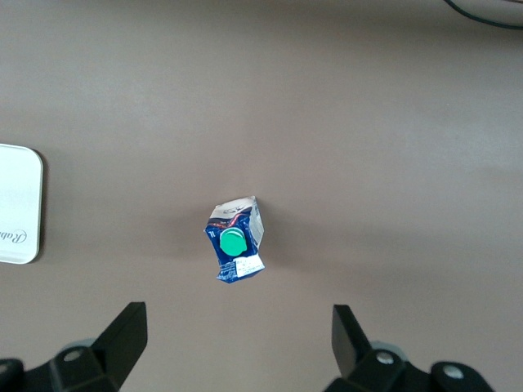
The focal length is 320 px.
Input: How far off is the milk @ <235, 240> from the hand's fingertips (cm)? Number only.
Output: 22.5
